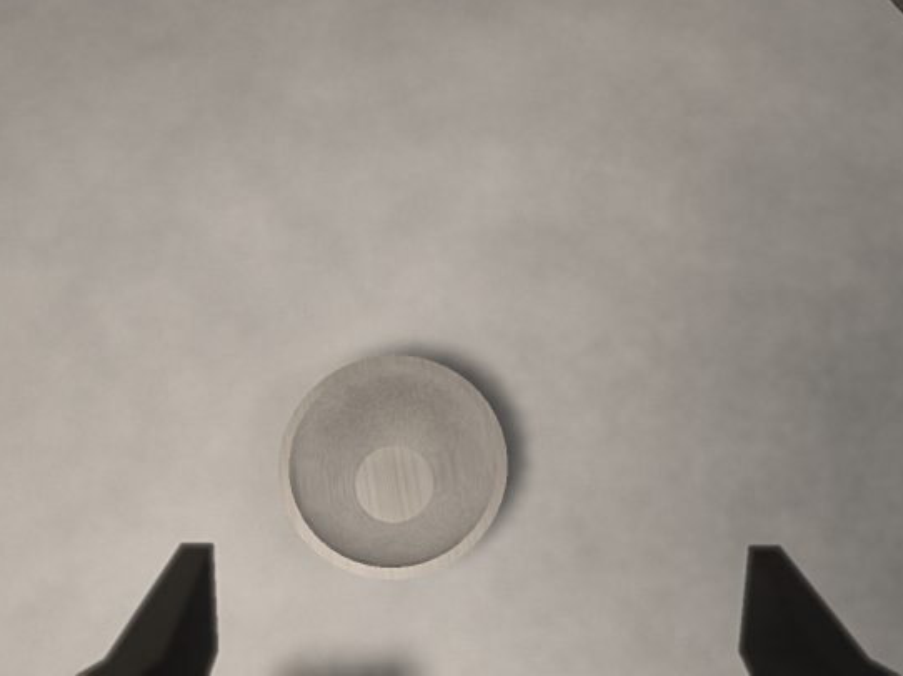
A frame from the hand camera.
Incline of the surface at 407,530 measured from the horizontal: 45°
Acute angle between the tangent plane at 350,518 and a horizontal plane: 46°
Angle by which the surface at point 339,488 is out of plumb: 44°
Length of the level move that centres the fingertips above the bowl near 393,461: 10.5 centimeters
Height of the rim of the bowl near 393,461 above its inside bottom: 3.9 centimeters
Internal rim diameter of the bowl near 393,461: 9.2 centimeters
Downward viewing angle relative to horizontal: 68°
